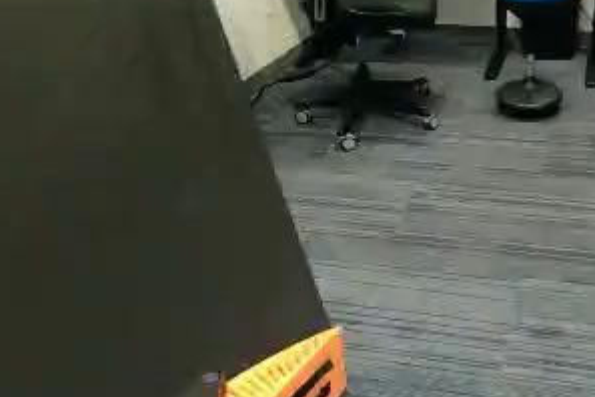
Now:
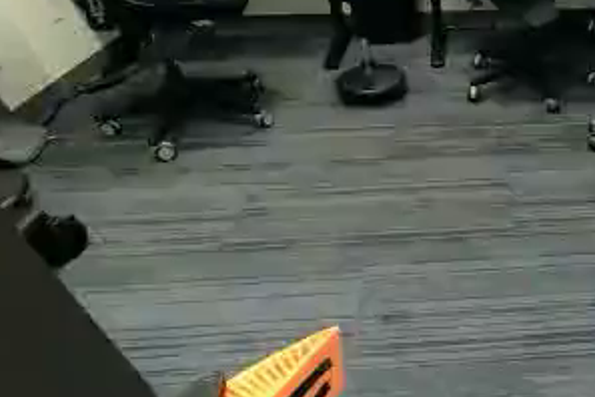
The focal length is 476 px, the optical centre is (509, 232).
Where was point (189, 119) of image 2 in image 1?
[369, 114]
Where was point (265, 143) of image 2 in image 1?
[431, 144]
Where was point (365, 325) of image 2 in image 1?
[517, 336]
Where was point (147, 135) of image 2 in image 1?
[333, 125]
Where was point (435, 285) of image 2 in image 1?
[588, 308]
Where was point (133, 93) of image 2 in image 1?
[323, 86]
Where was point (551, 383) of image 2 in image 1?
out of view
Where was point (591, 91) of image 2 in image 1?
out of view
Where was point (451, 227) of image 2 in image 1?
out of view
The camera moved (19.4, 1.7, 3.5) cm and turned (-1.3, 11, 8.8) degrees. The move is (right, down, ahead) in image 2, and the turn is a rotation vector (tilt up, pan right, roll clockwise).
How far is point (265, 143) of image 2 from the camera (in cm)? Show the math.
Same point in image 1: (431, 144)
Lens distortion: small
Without the rotation = (431, 144) rotated by (1.3, -11, -8.8) degrees = (318, 149)
Parallax in x = 318 - 265 = 53 px
Pixels from centre = 318 - 509 = -191 px
Depth = (focal length * move right - pixels from centre * move ahead) / parallax = (476 * 19.4 - (-191) * 3.5) / 53 = (9234.4 - (-668.5)) / 53 = 9902.9 / 53 = 186.8 cm
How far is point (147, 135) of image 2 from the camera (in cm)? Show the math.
Same point in image 1: (333, 125)
Lens distortion: small
Without the rotation = (333, 125) rotated by (1.3, -11, -8.8) degrees = (201, 141)
Parallax in x = 201 - 147 = 54 px
Pixels from centre = 201 - 509 = -308 px
Depth = (focal length * move right - pixels from centre * move ahead) / parallax = (476 * 19.4 - (-308) * 3.5) / 54 = (9234.4 - (-1078)) / 54 = 10312.4 / 54 = 191.0 cm
